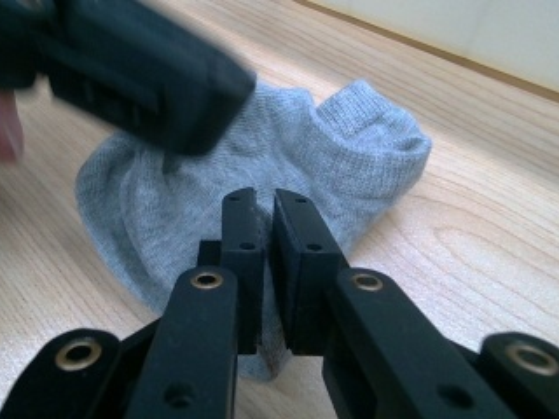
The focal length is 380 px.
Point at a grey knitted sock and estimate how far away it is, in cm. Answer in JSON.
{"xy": [339, 152], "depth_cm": 9.5}
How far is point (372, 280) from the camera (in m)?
0.069
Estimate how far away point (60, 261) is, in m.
0.126
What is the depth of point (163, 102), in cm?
8.2
